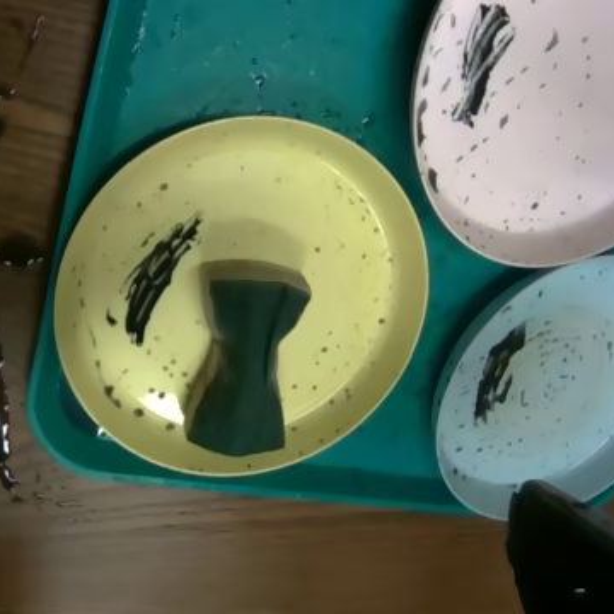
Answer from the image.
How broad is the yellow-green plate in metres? 0.186m
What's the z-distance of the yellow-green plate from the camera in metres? 0.272m
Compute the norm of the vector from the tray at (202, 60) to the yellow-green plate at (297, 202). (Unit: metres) 0.078m
